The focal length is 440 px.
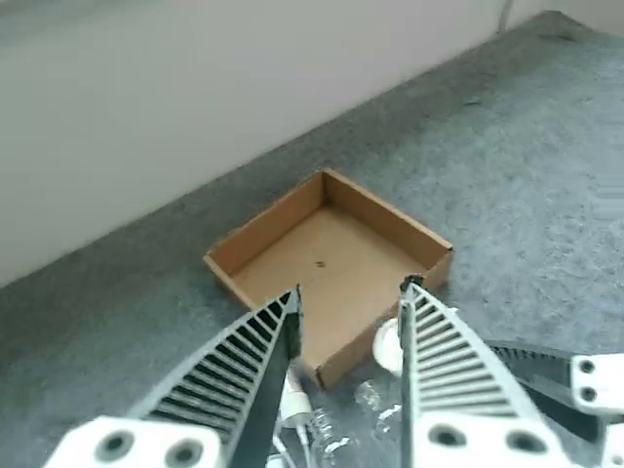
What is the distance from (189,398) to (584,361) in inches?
5.58

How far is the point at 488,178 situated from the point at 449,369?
40.4 cm

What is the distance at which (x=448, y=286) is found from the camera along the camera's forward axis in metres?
0.381

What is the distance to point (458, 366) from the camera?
94mm

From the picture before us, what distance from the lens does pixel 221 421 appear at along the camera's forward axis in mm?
87

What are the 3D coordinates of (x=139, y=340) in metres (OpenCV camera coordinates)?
(-0.152, 0.095, 0.391)

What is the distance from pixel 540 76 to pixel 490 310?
362 millimetres

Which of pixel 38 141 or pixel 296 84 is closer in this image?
pixel 38 141

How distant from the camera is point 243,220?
18.54 inches

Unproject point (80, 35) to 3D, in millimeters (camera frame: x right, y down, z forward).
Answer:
(-195, -167, 373)

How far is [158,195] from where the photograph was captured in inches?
19.70

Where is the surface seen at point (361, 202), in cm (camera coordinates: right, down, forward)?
(4.7, -2.9, 41.9)

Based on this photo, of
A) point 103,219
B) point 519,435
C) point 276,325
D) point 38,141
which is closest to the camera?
point 519,435

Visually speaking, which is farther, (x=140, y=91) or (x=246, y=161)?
(x=246, y=161)

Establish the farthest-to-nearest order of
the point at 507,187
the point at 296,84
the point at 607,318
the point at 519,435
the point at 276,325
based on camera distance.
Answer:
the point at 296,84 → the point at 507,187 → the point at 607,318 → the point at 276,325 → the point at 519,435

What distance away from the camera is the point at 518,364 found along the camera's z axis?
7.10 inches

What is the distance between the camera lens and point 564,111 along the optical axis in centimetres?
51.1

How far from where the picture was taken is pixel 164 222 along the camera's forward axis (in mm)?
487

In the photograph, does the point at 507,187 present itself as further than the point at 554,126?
No

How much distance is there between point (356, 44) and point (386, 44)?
0.049 m

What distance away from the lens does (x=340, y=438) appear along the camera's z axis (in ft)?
1.029

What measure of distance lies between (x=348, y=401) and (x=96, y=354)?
226 millimetres

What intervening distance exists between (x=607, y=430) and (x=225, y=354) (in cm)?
12.4
